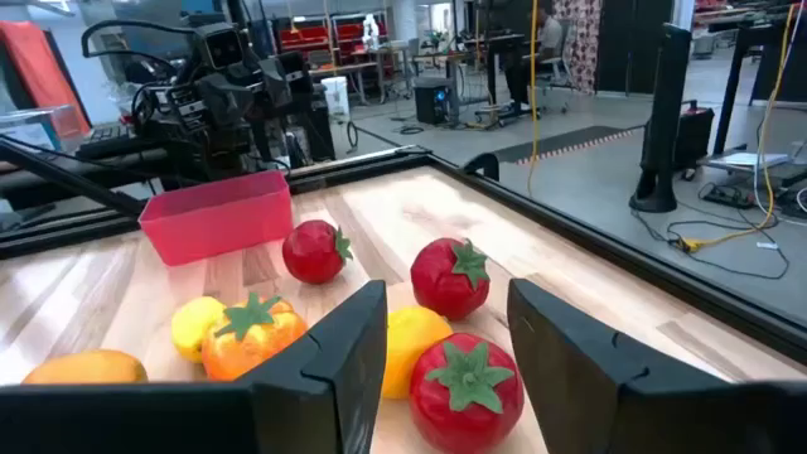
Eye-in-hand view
Direction in the image for moving the orange tomato at (256, 328) to the red fruit at (315, 245)? Answer up or down. up
Judging by depth from the camera, is the red fruit at (315, 245) farther or closer than the orange tomato at (256, 328)? farther
Is your hand currently to the right of the red fruit at (315, 245)? yes
In the picture, does the orange tomato at (256, 328) sit to the left or to the right of the jaws of the gripper? left
